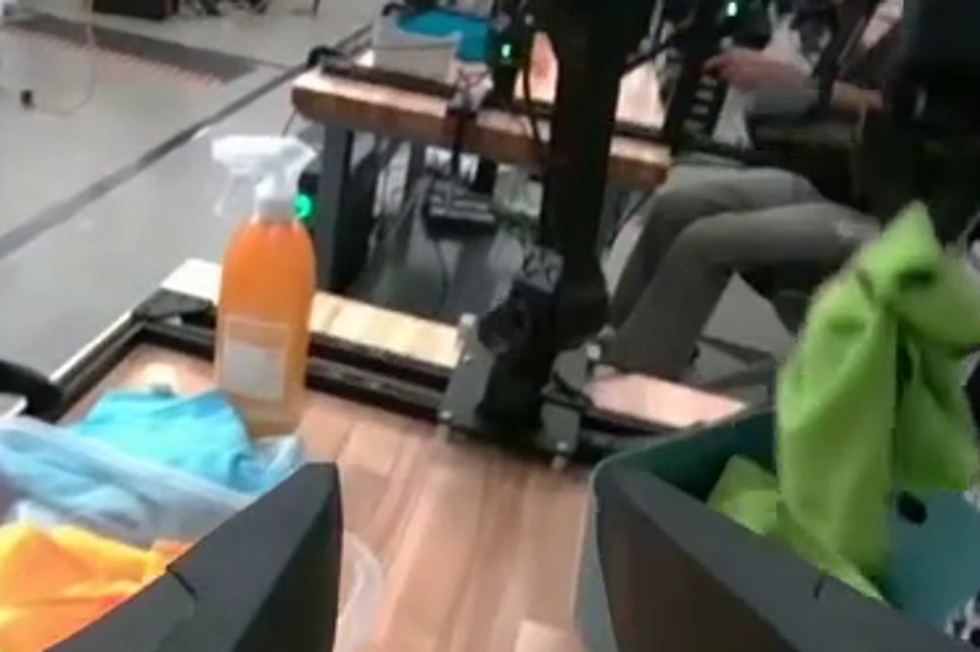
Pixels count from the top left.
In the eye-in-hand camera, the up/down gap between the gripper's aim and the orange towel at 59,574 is 0.19 m down.
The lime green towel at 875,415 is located 0.43 m from the end effector's fingertips.
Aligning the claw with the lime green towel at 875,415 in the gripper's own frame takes 0.24 m right and 0.13 m down.
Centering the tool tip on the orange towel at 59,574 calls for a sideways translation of 0.18 m left.
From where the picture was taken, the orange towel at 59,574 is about 0.43 m away.
